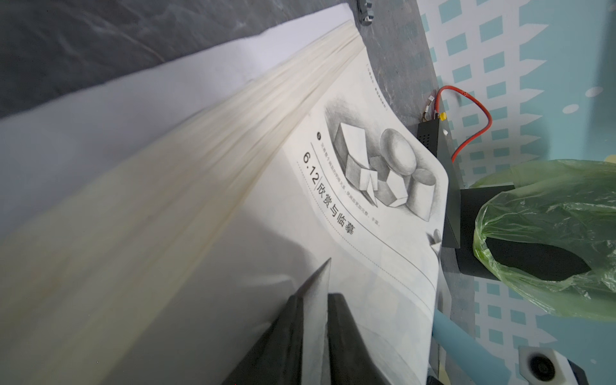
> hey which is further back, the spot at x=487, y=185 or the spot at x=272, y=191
The spot at x=487, y=185
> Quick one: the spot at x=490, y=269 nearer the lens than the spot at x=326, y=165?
No
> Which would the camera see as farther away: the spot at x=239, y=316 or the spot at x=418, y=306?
The spot at x=418, y=306
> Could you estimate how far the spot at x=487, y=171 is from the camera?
60.5 cm
